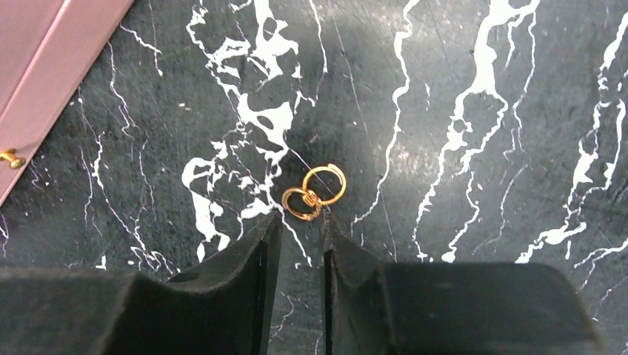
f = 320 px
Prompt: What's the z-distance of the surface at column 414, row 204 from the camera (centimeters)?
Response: Depth: 17.2cm.

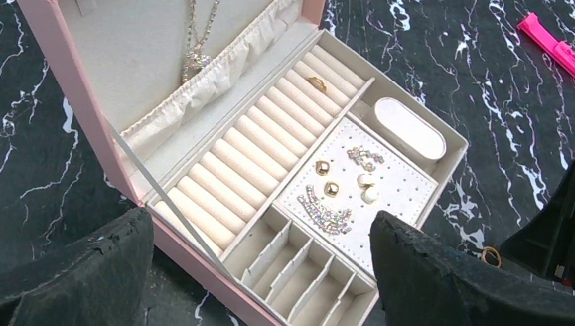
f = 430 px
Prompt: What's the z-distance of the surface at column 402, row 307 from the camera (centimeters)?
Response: Depth: 11.7cm.

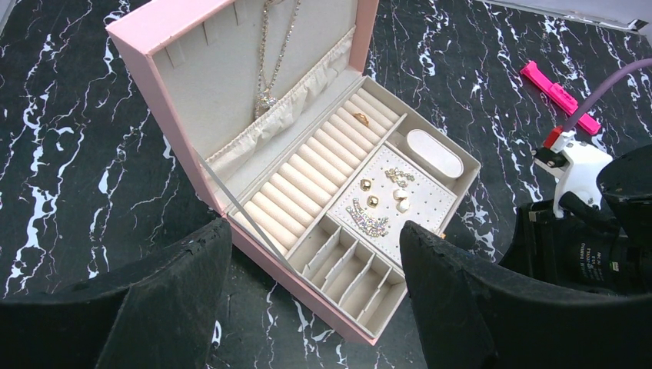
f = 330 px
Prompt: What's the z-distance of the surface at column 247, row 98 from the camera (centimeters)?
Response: Depth: 25.7cm.

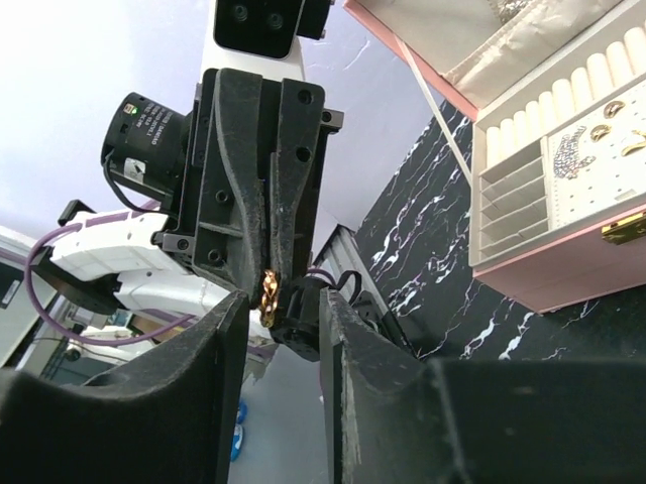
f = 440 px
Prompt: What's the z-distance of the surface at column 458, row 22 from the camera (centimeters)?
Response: Depth: 38.8cm.

